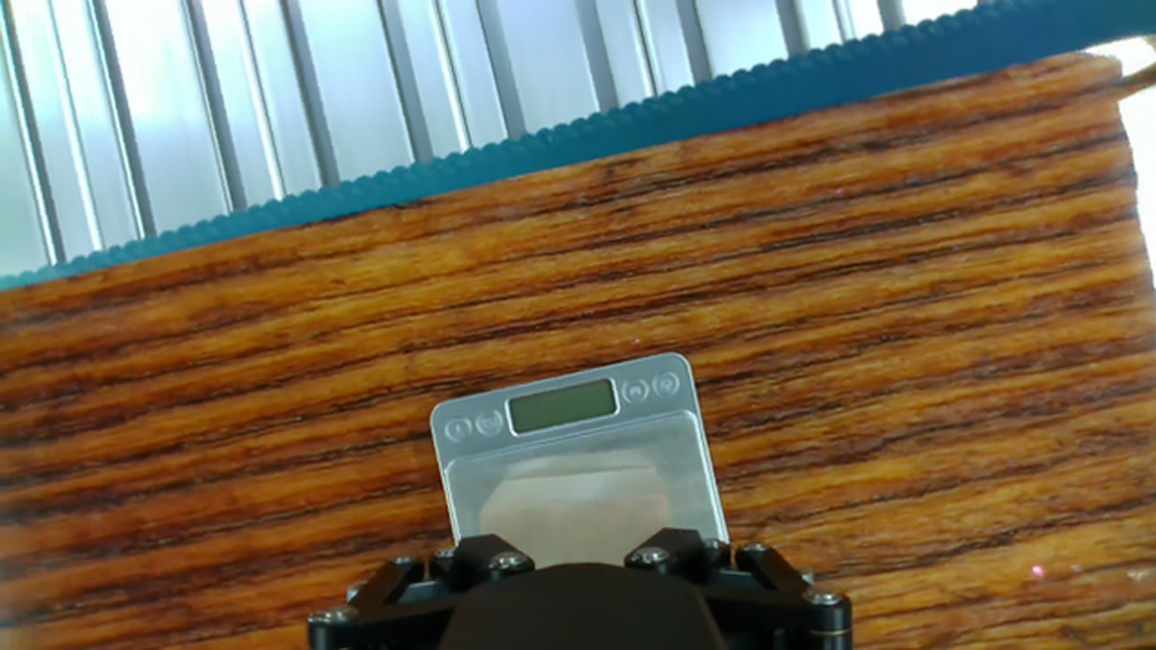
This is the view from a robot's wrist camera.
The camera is 334 mm above the tabletop.
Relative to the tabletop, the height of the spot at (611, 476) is 17 mm.
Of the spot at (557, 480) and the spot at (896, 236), the spot at (896, 236) is lower.
